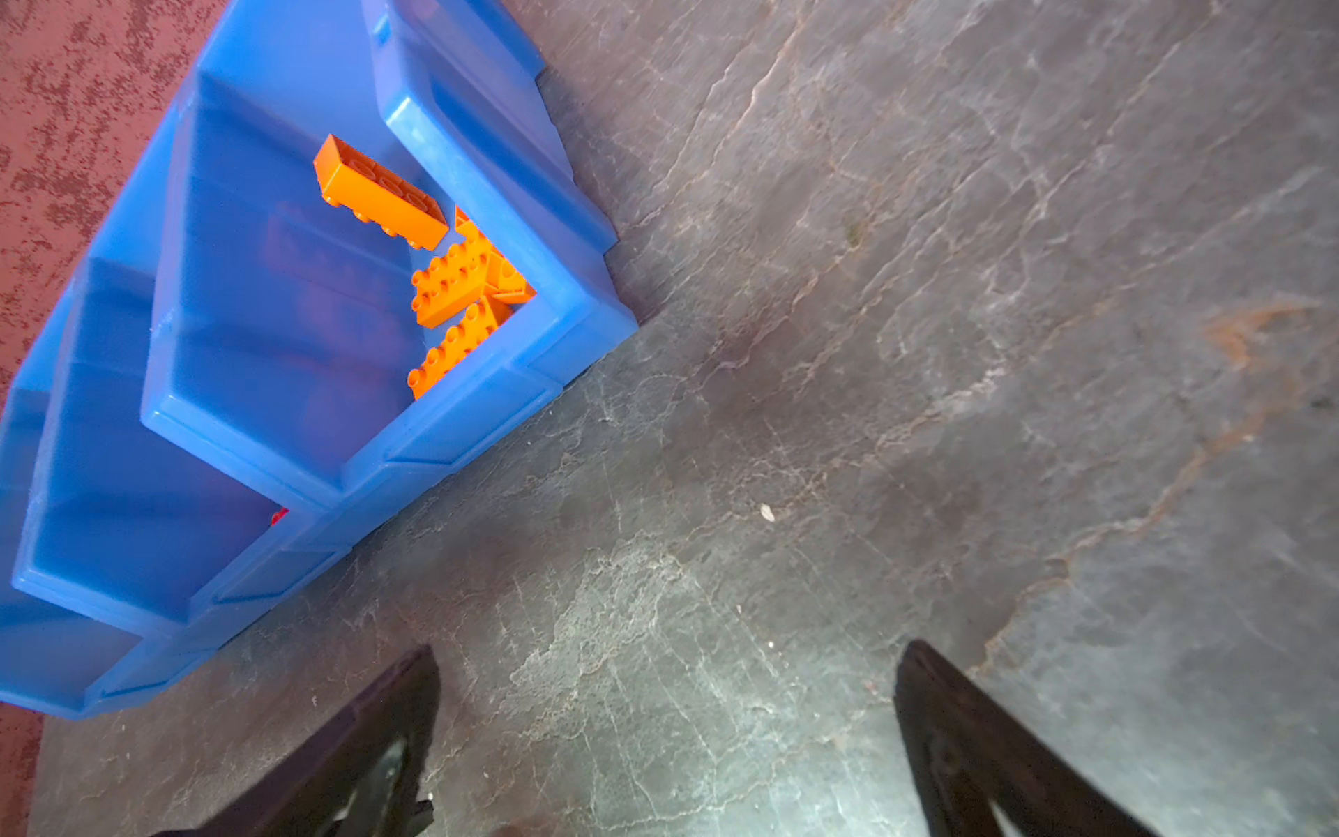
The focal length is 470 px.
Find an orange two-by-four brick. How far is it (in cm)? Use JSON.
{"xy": [360, 184], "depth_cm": 25.2}
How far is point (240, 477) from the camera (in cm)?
19.0
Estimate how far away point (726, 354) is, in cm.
18.6
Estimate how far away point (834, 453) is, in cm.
15.9
